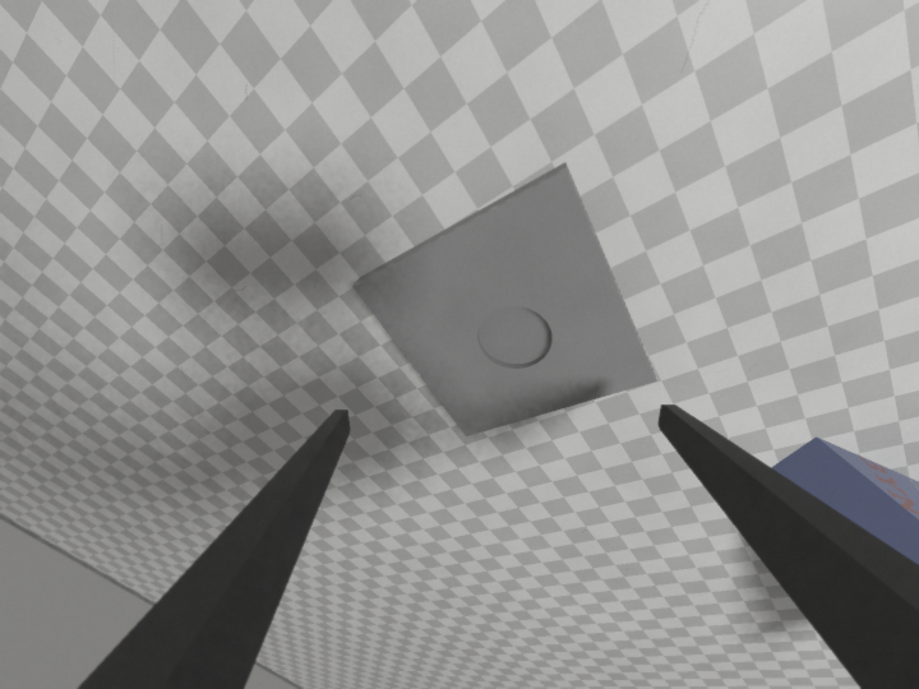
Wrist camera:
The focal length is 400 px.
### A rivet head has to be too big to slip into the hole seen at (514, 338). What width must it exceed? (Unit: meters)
0.03 m

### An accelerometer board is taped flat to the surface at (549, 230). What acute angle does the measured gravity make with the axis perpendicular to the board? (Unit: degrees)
0°

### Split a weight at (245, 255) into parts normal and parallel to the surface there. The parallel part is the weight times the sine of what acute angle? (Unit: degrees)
0°

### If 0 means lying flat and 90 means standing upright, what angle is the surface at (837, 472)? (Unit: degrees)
48°

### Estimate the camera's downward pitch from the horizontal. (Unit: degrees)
54°

